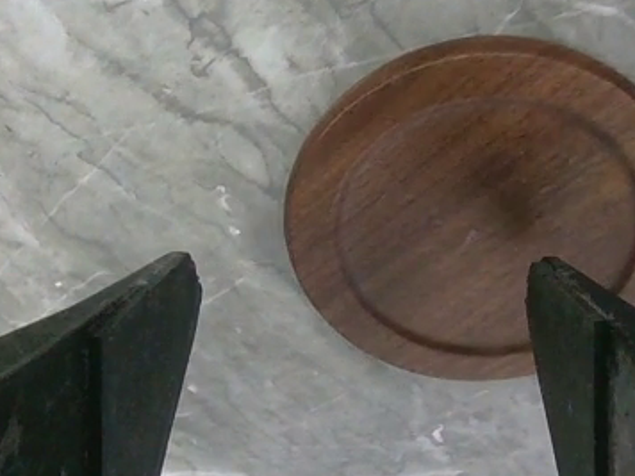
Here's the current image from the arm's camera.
[request] Depth to point (402, 252), please.
a: 46cm
b: 10cm
c: 27cm
d: 16cm
[reply] d
[request] Is point (109, 257) or point (571, 362) the nearer one?
a: point (571, 362)
b: point (109, 257)
[reply] a
[request] camera to point (250, 168) distance pls
a: 16cm
b: 24cm
c: 11cm
d: 7cm
[reply] a
